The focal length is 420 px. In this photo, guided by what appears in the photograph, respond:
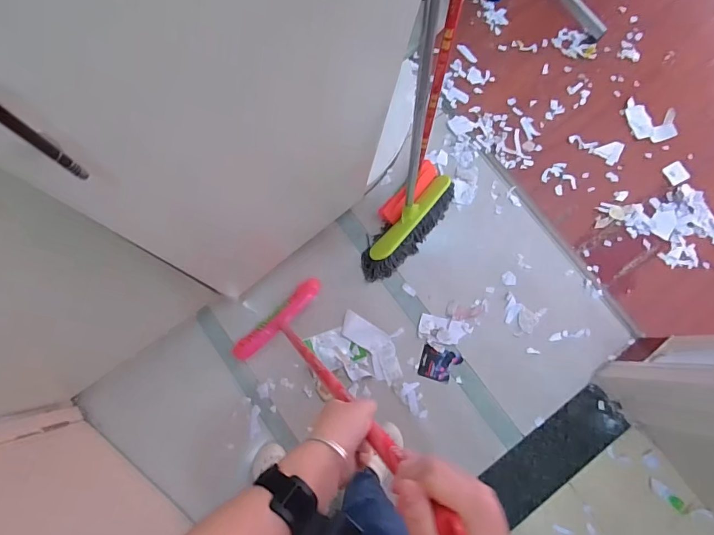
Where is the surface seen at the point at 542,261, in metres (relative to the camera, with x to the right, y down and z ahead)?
(0.611, -0.021, 1.421)

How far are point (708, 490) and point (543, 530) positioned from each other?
1.634ft

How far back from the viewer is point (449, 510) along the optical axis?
0.302 metres

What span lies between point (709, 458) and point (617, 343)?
1.260 ft

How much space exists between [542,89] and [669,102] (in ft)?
1.454

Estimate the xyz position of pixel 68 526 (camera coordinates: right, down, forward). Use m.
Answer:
(-0.550, 0.494, 0.760)

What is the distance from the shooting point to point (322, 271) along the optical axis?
1.348 m

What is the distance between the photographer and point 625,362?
4.530 ft

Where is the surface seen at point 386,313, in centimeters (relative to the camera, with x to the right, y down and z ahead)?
(9.3, 14.9, 136.3)

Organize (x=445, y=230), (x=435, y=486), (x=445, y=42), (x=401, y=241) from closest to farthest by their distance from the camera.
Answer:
1. (x=435, y=486)
2. (x=445, y=42)
3. (x=401, y=241)
4. (x=445, y=230)

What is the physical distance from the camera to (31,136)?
0.942 feet

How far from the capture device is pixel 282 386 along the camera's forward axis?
1295 millimetres

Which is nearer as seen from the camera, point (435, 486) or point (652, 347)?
point (435, 486)

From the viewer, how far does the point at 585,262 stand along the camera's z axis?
144.8 centimetres

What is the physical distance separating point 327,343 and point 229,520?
0.984 m

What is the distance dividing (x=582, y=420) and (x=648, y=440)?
0.689ft

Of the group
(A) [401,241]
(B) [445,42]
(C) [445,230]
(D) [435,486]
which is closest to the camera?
(D) [435,486]

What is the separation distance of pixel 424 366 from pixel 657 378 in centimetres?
71.5

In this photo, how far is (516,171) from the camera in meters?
1.483

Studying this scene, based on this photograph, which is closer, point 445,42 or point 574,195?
point 445,42

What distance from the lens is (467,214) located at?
1437 mm

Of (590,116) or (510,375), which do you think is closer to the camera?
(510,375)

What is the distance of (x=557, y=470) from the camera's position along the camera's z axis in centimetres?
130.9
